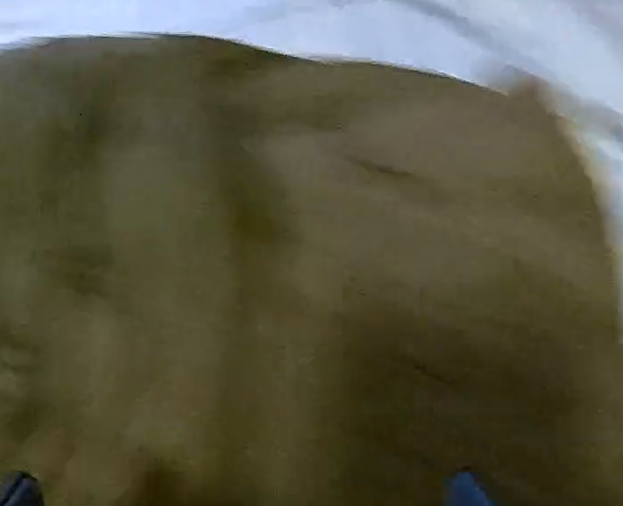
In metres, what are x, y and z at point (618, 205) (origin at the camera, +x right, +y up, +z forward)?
(0.178, 0.033, 0.282)

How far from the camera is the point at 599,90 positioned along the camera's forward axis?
326mm

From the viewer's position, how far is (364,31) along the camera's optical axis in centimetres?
36.8

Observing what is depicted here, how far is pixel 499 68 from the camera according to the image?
33.5 cm

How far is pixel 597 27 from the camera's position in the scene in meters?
0.365

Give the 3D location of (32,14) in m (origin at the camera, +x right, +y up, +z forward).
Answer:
(-0.272, 0.254, 0.468)

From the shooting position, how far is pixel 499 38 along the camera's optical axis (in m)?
0.353

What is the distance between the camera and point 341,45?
363mm

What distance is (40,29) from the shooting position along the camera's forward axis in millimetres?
446

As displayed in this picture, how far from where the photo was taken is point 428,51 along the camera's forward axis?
349 mm

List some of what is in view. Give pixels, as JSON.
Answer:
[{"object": "jacket", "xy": [168, 298]}]
